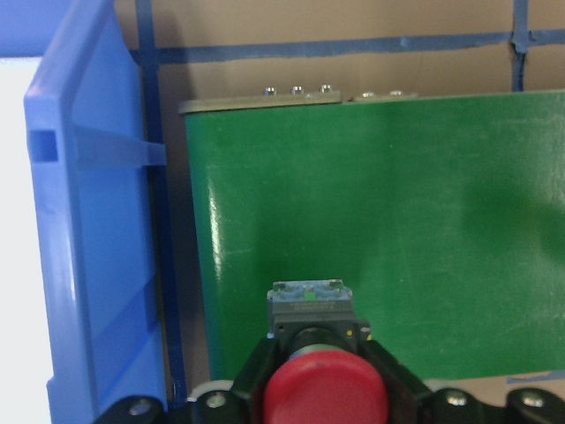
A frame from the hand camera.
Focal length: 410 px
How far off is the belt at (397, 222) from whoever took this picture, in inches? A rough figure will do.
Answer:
From the lens, the belt at (397, 222) is about 8 in away.
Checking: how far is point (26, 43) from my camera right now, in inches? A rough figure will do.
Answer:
In this image, the depth of point (26, 43) is roughly 9 in.
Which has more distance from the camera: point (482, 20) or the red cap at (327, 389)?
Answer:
From the camera's viewpoint, the farther of the red cap at (327, 389) and point (482, 20) is point (482, 20).
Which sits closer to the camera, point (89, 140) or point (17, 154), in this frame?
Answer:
The nearer to the camera, of point (89, 140) and point (17, 154), is point (89, 140).
